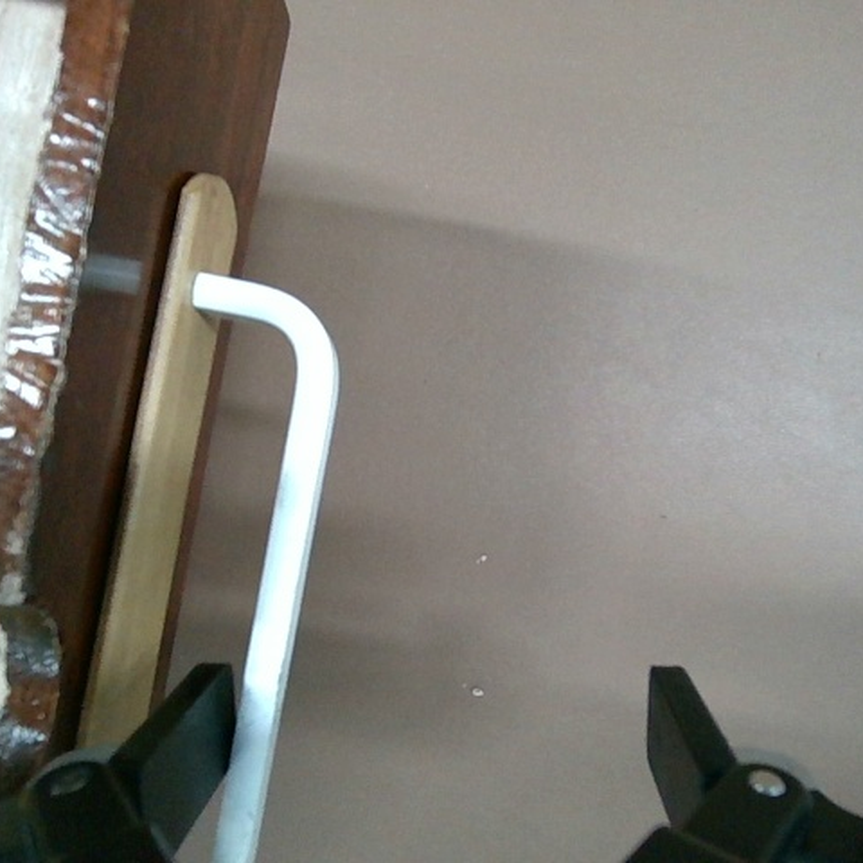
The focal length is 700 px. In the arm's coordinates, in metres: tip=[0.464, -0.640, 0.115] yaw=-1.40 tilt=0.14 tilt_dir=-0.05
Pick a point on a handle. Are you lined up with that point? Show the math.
Handle: at (220, 295)
Going straight down, the gripper lands at: (454, 604)
Gap right in the picture ≈ -0.044 m
Gap up in the picture ≈ 0.092 m
Picture right, in the arm's axes = (cos(yaw), sin(yaw)) = (cos(-1.40), sin(-1.40)) = (0.170, -0.985)
Picture up, in the arm's axes = (-sin(yaw), cos(yaw)) = (0.985, 0.170)
Move = gap right * picture right + gap up * picture up = -0.044 * (0.170, -0.985) + 0.092 * (0.985, 0.170) = (0.083, 0.059) m
Goal = tip + move = (0.464, -0.640) + (0.083, 0.059) = (0.547, -0.581) m
Length of the move = sqrt(0.083^2 + 0.059^2) = 0.102 m
Lined up (within 0.02 m)? 0.102 >= 0.02, so no
